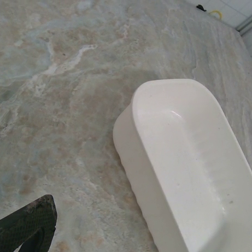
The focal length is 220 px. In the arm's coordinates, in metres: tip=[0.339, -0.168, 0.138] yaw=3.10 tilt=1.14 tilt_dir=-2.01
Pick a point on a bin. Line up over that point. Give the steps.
Bin: pixel (189, 164)
Going straight down, the gripper lands at: (61, 228)
Error right in the image ~ 0.163 m
Error up in the image ~ 0.096 m
Image right, in the arm's axes = (cos(yaw), sin(yaw)) = (cos(3.10), sin(3.10)) = (-0.999, 0.042)
Image up, in the arm's axes = (-sin(yaw), cos(yaw)) = (-0.042, -0.999)
Move = error right * image right + error up * image up = 0.163 * (-0.999, 0.042) + 0.096 * (-0.042, -0.999) = (-0.167, -0.089) m
Target = tip + move = (0.339, -0.168) + (-0.167, -0.089) = (0.172, -0.257) m
Length of the move = sqrt((-0.167)**2 + (-0.089)**2) = 0.189 m
Lined up to begin with (within 0.02 m)? 0.189 >= 0.02, so no
